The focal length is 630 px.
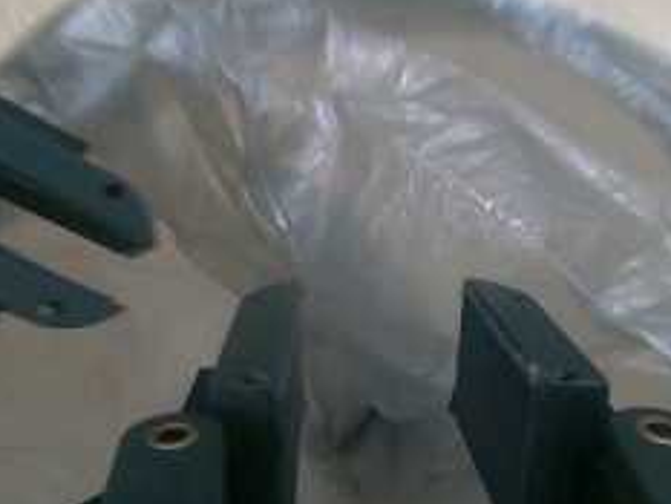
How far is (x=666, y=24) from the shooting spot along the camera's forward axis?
1.178ft

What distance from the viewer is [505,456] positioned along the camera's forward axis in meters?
0.082

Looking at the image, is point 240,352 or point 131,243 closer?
point 240,352

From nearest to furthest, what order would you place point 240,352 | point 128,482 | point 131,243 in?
point 128,482 → point 240,352 → point 131,243

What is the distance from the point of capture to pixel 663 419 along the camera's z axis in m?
0.070

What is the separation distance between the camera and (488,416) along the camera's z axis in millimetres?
89

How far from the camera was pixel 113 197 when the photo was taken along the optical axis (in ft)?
0.371

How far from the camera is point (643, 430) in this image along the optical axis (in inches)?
2.66

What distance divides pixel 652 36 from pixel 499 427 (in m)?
0.344

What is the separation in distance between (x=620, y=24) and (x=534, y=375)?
1.151 ft

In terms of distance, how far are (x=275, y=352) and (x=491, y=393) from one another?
0.103 ft

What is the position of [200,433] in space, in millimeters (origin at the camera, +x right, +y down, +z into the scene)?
(-15, 20, 66)

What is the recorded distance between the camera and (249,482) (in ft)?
0.238

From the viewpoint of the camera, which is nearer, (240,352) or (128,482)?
(128,482)

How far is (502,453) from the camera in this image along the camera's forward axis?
0.083 metres

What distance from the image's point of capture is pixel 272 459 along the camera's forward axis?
0.073m

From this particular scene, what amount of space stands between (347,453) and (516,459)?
16.6 centimetres

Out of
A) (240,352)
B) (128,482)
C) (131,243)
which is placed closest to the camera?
(128,482)

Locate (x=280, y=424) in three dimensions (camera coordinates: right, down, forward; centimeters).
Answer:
(-0.7, 2.1, 7.3)

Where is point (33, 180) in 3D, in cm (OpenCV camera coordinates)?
(-5.1, -1.2, 10.6)

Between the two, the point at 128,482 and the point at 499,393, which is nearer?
the point at 128,482
